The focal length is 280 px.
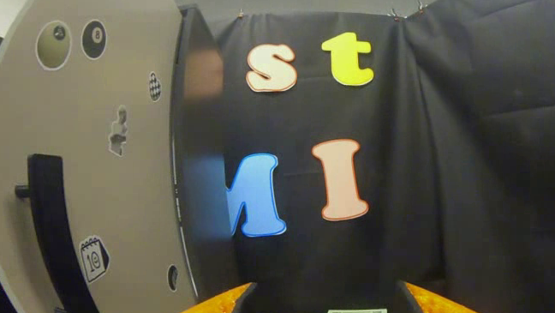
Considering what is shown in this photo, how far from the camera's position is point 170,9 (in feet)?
1.31

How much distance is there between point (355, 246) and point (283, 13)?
1.07 metres

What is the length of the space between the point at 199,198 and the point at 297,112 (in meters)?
0.56

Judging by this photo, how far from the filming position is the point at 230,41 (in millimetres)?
997

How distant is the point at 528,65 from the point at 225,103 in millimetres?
955

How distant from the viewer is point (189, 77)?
18.37 inches

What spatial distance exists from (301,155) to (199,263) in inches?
22.48

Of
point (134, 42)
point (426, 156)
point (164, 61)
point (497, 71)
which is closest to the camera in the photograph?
point (134, 42)

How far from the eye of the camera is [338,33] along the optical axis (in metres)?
0.99

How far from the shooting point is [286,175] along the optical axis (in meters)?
0.90

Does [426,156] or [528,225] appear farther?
[426,156]

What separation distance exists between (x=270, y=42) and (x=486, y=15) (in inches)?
30.68

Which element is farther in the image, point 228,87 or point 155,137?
point 228,87

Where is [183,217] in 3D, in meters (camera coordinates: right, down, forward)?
(-0.154, 0.107, 0.414)

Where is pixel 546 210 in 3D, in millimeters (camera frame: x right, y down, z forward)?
(615, 134, 390)

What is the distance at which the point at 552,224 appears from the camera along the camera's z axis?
1.207 feet

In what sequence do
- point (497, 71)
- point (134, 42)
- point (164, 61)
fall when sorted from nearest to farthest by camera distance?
point (134, 42) → point (164, 61) → point (497, 71)

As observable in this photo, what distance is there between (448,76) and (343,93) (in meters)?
0.38

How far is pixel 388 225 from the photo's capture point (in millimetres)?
832

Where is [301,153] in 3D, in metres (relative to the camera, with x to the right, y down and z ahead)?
(0.081, -0.013, 0.914)

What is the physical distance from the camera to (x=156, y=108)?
0.38m

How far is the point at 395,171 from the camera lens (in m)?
0.85

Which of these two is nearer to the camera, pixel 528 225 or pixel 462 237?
pixel 528 225
